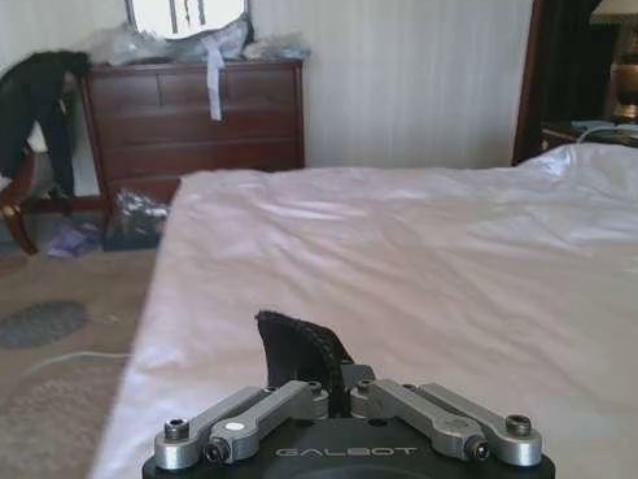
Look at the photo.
Please tell me the depth of the dresser near (197, 121) as seen from the camera. Roughly 2.78 m.
the bed near (431, 277) or the spot at pixel (454, 199) nearer to camera The bed near (431, 277).
distance the dresser near (197, 121) and the bed near (431, 277) Roughly 2.24 m.
For this image, determine the depth of the spot at pixel (25, 358). Roughly 1.71 m.
Find the distance between the spot at pixel (71, 79) and the camera. Roughly 2.58 m.
The spot at pixel (438, 69) — depth? Roughly 3.43 m.
Camera distance of the spot at pixel (496, 157)? Roughly 3.71 m.
